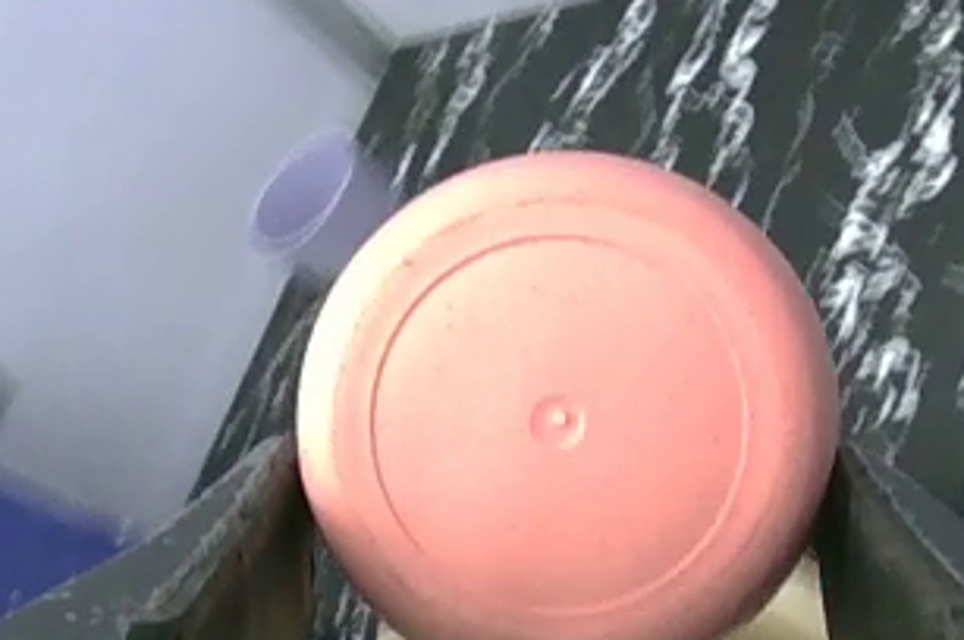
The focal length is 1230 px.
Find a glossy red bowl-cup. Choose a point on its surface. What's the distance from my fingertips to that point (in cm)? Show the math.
Where the fingertips would meet: at (575, 472), depth ≈ 14.9 cm
Glossy red bowl-cup: at (566, 378), depth ≈ 12.2 cm
Forward = object depth − fingertip depth = 12.2 − 14.9 = -2.7 cm
Right of the fingertips ≈ -0.1 cm
Down from the fingertips ≈ -1.3 cm
Total distance = √(forward² + right² + down²) = √((-2.7)² + (-0.1)² + (-1.3)²) = 3.0 cm
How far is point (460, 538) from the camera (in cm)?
12.0
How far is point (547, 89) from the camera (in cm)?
89.6
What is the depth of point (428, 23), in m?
1.031
